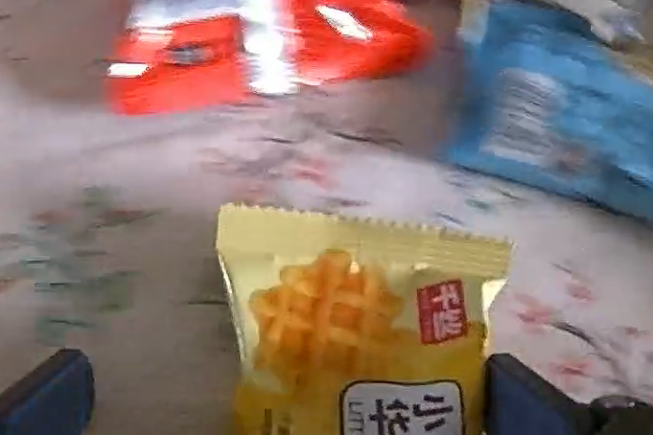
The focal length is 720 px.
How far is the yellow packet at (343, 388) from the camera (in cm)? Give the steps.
Physical size ≈ 4.5 cm
Edge pixels: (239, 382), (484, 398)
Apparent size = √((484 − 239)² + (398 − 382)²) = 246 px
Distance = focal length × physical size ÷ apparent size = 720 × 4.5 ÷ 246 = 13.2 cm
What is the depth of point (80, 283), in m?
0.17
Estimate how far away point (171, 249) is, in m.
0.18
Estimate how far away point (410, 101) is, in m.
0.21
